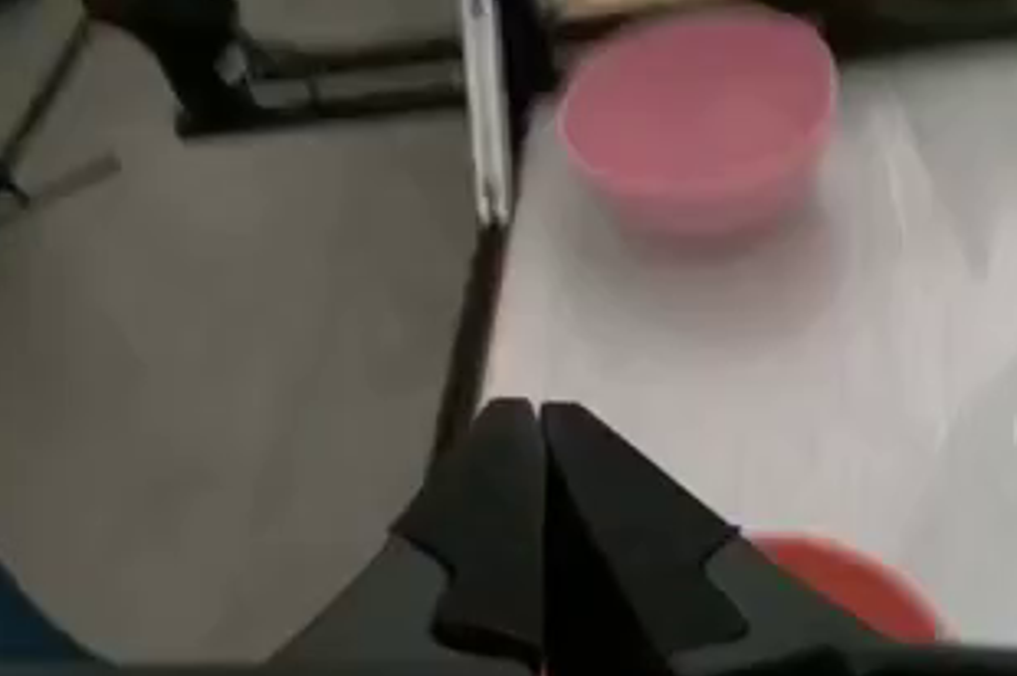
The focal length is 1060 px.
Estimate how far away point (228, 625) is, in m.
1.465
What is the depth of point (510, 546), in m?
0.072
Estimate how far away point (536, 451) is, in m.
0.090
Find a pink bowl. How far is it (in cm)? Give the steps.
Location: (697, 123)
Edge pixels: (568, 150), (833, 106)
Apparent size = √((833 − 568)² + (150 − 106)²) = 269 px
True size ≈ 14.4 cm
Depth = focal length × true size ÷ apparent size = 1060 × 14.4 ÷ 269 = 56.7 cm
